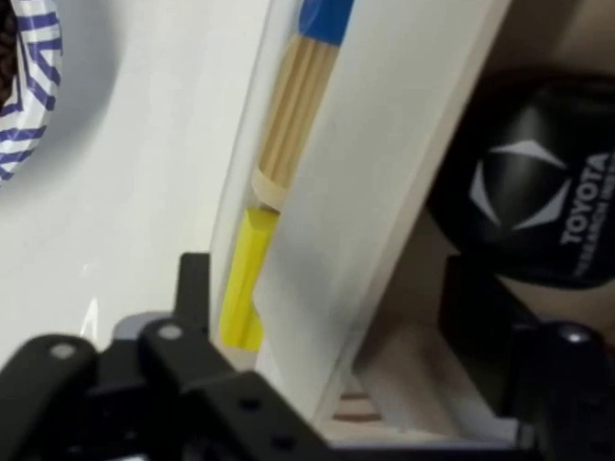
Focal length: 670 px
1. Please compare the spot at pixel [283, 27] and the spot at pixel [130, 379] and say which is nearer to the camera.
spot at pixel [130, 379]
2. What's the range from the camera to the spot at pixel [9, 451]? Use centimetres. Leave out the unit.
8.6
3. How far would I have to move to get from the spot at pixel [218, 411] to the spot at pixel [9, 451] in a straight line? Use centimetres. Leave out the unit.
2.9
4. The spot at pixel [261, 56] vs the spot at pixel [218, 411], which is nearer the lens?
spot at pixel [218, 411]
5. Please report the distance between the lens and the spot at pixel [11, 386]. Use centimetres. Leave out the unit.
10.0
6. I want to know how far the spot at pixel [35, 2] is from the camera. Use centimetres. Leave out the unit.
24.4
